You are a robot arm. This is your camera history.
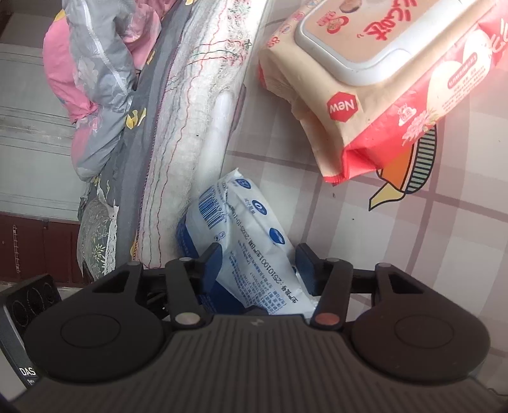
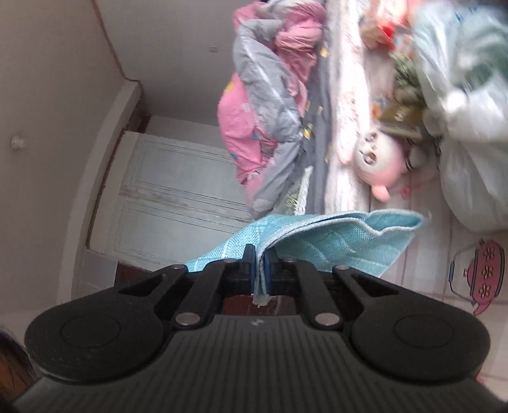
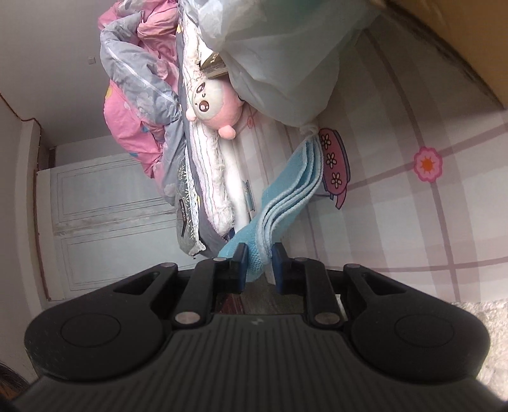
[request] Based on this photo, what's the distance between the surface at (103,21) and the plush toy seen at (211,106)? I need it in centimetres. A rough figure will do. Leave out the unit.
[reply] 138
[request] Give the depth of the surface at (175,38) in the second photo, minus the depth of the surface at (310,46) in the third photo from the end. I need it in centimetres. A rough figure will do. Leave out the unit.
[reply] 201
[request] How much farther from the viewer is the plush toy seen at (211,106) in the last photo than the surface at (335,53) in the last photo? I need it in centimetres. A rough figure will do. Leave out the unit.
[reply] 21
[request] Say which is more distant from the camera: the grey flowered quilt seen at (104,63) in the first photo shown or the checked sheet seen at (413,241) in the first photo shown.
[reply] grey flowered quilt
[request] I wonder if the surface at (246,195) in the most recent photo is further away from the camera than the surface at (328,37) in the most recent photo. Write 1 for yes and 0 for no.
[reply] 1
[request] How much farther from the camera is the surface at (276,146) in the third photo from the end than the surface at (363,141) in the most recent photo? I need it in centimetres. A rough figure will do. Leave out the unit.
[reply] 3
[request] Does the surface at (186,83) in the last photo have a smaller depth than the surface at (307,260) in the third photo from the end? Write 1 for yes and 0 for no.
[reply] 0
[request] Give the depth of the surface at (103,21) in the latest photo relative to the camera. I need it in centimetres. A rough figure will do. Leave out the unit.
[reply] 90
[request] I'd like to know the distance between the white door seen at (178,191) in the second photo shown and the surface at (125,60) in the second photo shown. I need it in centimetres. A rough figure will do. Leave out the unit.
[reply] 199
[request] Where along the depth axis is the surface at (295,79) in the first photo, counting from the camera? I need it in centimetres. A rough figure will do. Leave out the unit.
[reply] 13
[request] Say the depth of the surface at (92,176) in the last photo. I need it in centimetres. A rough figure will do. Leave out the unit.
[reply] 247
